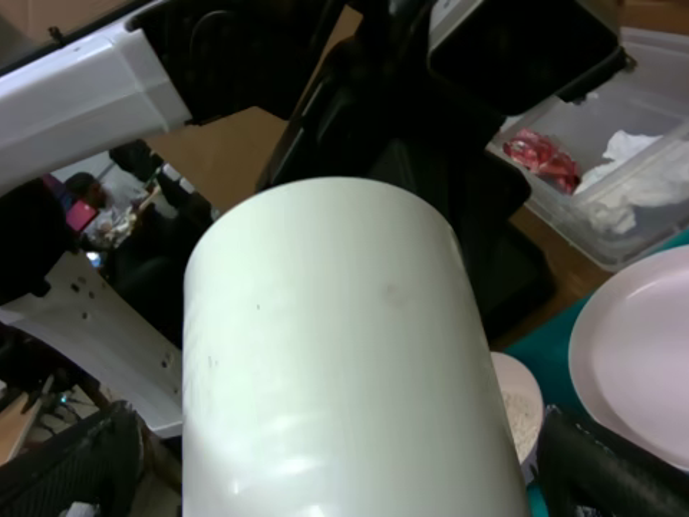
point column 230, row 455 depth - 8 centimeters.
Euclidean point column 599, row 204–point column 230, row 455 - 43 centimeters.
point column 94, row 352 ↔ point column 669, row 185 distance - 51 centimeters.
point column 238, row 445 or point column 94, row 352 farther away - Point column 94, row 352.
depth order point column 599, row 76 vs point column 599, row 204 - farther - Point column 599, row 204.
